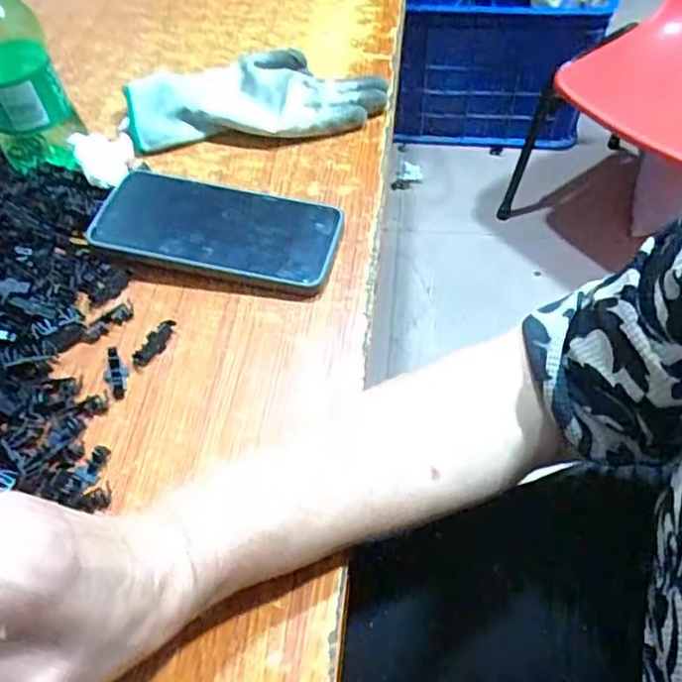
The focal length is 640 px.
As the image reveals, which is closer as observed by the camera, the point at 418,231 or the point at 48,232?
the point at 48,232

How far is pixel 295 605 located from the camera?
0.996ft

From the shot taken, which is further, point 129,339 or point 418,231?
point 418,231

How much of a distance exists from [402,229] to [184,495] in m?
1.09

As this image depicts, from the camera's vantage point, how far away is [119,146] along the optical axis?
0.49m

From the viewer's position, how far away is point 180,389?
1.251ft

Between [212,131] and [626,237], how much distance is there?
3.513ft

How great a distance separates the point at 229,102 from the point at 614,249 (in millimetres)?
1035

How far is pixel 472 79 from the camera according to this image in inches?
55.41

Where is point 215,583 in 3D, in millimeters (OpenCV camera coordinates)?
(-52, 100, 264)

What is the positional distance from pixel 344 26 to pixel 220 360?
0.41 m

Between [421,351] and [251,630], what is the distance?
3.011ft

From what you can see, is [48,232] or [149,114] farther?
[149,114]

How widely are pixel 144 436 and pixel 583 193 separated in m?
1.26

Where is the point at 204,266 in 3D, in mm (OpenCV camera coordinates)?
(-90, -49, 420)

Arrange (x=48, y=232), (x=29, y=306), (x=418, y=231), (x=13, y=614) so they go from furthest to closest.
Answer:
(x=418, y=231), (x=48, y=232), (x=29, y=306), (x=13, y=614)

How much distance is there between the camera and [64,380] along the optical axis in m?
0.38

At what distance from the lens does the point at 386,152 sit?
51.3cm

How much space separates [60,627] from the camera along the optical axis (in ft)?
0.70

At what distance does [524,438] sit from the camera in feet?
1.06

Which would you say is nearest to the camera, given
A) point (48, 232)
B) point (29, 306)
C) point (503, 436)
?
point (503, 436)

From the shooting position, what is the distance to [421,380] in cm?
34.3

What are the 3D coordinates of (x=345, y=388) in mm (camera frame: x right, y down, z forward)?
(3, 27, 367)
